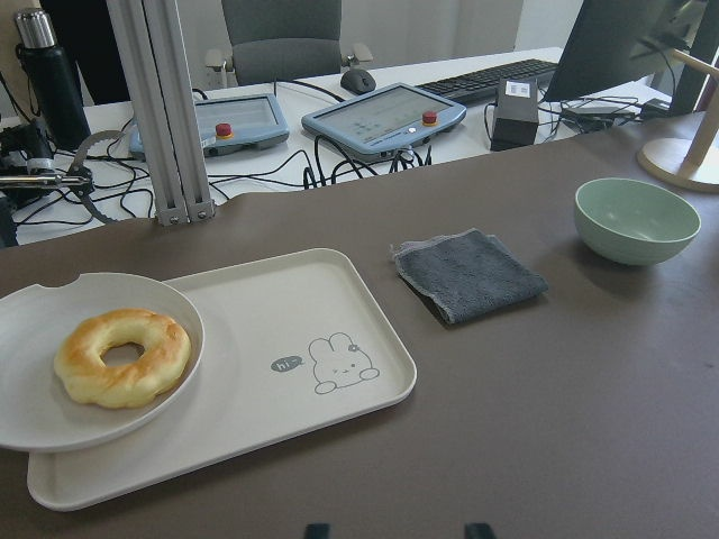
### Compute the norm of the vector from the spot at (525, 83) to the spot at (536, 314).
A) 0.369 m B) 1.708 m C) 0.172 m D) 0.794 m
D)

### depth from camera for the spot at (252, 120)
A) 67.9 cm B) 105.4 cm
B)

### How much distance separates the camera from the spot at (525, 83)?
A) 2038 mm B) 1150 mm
B)

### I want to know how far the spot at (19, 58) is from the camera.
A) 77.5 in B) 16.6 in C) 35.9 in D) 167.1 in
C)

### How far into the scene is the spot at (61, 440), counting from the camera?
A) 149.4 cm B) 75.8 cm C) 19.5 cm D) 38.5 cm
D)

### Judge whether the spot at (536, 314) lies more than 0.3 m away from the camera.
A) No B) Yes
B)

